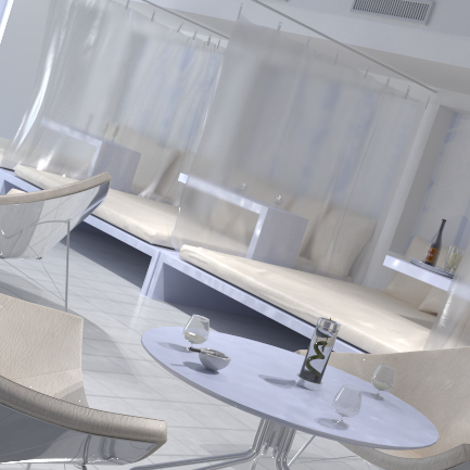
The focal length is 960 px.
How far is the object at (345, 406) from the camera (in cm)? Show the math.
Edge pixels: (343, 385), (343, 423)
True size ≈ 8.9 cm
Size in the image = 423 − 385 = 38 px
Distance = focal length × true size / size in the image = 960 × 8.9 / 38 = 224.8 cm
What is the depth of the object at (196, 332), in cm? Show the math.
Edge pixels: (195, 314), (195, 351)
True size ≈ 9.8 cm
Size in the image = 351 − 314 = 37 px
Distance = focal length × true size / size in the image = 960 × 9.8 / 37 = 254.3 cm
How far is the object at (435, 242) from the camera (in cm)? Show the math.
Edge pixels: (446, 220), (426, 264)
True size ≈ 29.7 cm
Size in the image = √((446 − 426)² + (264 − 220)²) = 48 px
Distance = focal length × true size / size in the image = 960 × 29.7 / 48 = 594.0 cm
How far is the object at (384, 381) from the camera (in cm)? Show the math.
Edge pixels: (382, 363), (382, 398)
True size ≈ 9.9 cm
Size in the image = 398 − 363 = 35 px
Distance = focal length × true size / size in the image = 960 × 9.9 / 35 = 271.5 cm
